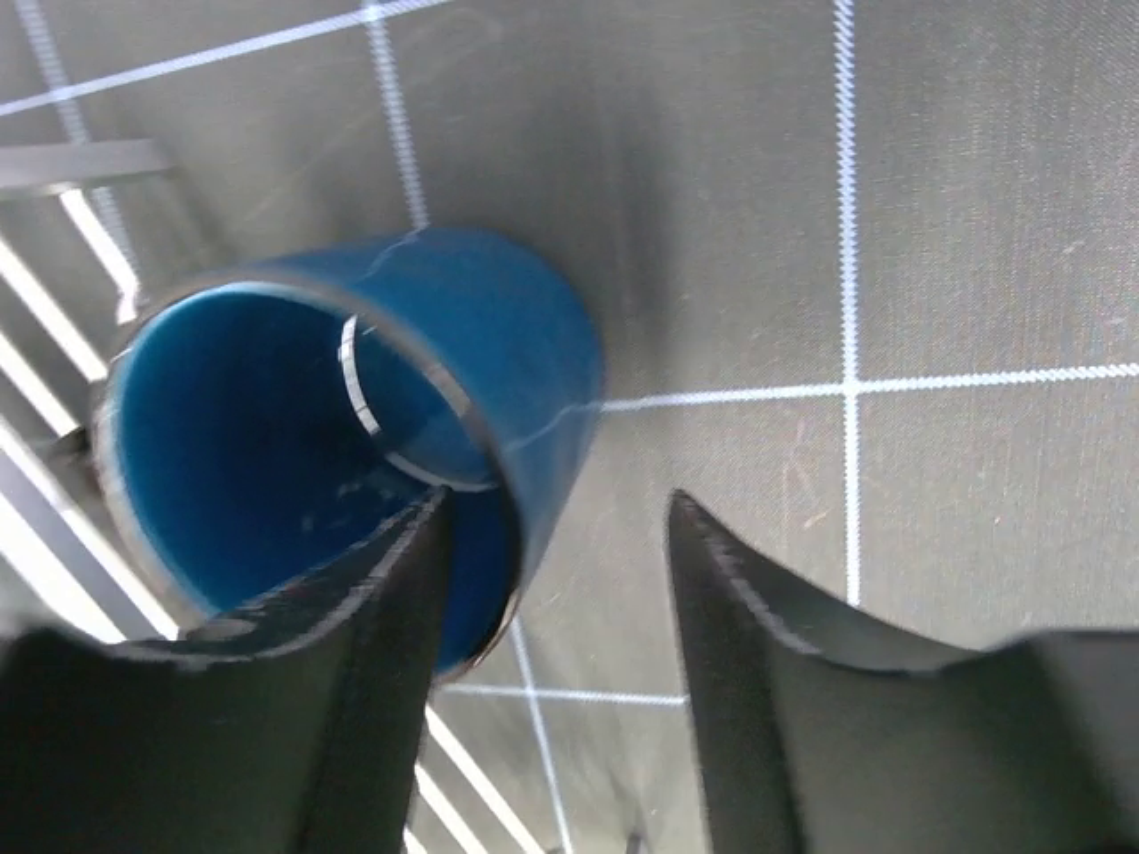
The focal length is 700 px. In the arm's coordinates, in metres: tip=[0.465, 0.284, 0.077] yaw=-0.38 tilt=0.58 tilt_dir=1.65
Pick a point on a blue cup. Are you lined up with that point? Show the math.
Blue cup: at (303, 392)
Spot straight below the gripper: (559, 510)
Gap right in the image ≈ -0.074 m
Gap up in the image ≈ 0.013 m
Image right, in the arm's axes = (cos(yaw), sin(yaw)) = (cos(-0.38), sin(-0.38)) = (0.929, -0.371)
Image up, in the arm's axes = (-sin(yaw), cos(yaw)) = (0.371, 0.929)
Move = gap right * image right + gap up * image up = -0.074 * (0.929, -0.371) + 0.013 * (0.371, 0.929) = (-0.064, 0.040) m
Goal = tip + move = (0.465, 0.284) + (-0.064, 0.040) = (0.401, 0.324) m
Length of the move = sqrt((-0.064)^2 + 0.040^2) = 0.075 m
Lined up (within 0.02 m)? 0.075 >= 0.02, so no
